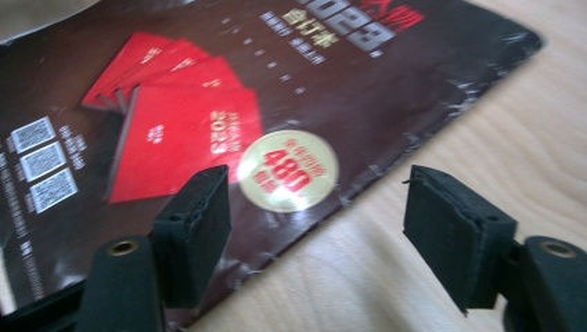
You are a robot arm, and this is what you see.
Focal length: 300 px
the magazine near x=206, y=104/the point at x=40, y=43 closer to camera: the magazine near x=206, y=104
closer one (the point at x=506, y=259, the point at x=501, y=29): the point at x=506, y=259
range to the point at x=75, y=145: 14.6 cm
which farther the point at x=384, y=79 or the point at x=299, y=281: the point at x=384, y=79
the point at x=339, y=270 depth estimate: 11.8 cm
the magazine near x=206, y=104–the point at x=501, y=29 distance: 17.6 cm
